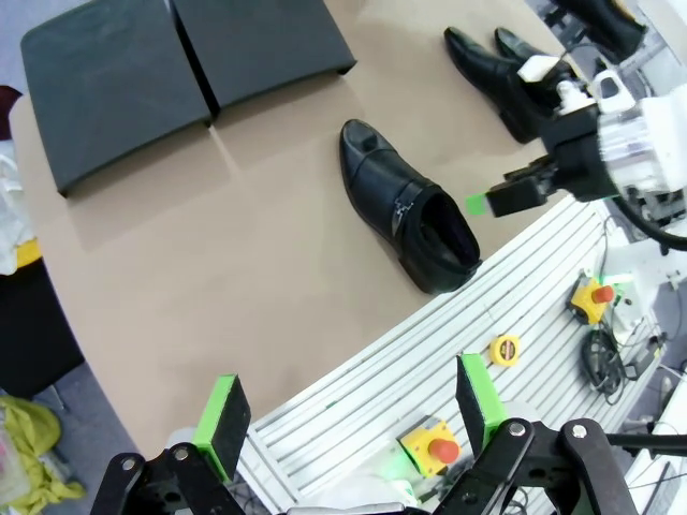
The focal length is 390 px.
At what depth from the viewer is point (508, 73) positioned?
0.579m

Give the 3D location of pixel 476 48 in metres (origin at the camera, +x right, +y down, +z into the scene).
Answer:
(0.244, -0.402, 0.624)

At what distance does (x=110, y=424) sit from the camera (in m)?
1.095

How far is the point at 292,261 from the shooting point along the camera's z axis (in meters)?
0.493

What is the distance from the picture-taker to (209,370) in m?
0.435

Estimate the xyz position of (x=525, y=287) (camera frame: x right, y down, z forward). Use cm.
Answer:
(37.7, 4.8, 75.9)

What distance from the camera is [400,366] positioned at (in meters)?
0.650

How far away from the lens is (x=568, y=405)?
2.402ft

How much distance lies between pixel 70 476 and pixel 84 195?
1.157 m

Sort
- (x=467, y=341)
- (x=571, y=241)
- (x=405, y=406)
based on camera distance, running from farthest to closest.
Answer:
(x=571, y=241) → (x=467, y=341) → (x=405, y=406)

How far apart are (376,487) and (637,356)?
0.765 meters

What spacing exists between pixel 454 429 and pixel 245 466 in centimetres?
37.1

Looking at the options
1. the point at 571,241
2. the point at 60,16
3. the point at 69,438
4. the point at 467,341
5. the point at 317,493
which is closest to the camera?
the point at 60,16

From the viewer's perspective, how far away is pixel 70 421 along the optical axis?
1049 mm

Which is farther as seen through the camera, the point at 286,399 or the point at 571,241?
the point at 571,241

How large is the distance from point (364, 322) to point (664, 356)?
2.565 metres

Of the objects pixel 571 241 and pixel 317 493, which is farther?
pixel 571 241

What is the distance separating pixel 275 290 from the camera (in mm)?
480

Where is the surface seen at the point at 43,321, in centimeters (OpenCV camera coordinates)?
(-73.9, 14.0, 74.4)

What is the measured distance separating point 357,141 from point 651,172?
0.372 meters

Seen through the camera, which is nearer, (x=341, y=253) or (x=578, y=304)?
(x=341, y=253)

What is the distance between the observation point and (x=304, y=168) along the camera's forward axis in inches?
20.70

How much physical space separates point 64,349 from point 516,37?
1290 mm
